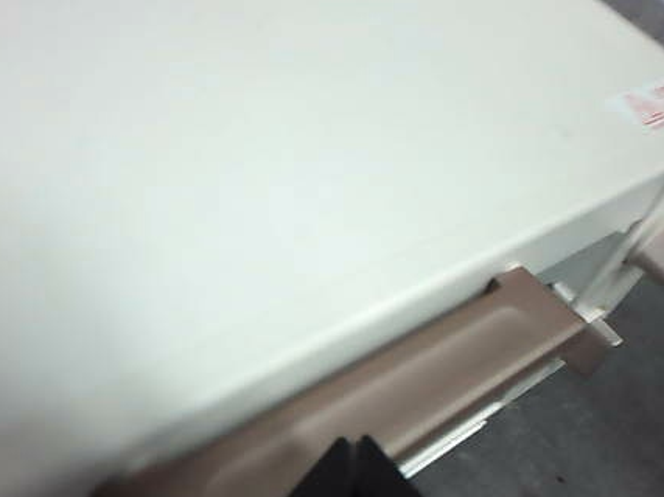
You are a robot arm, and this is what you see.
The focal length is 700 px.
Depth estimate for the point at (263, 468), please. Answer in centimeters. 15.0 cm
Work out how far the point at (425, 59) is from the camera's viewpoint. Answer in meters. 0.249 m
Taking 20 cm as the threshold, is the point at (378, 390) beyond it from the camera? nope
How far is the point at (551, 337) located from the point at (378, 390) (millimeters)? 53 mm
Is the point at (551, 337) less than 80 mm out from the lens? nope
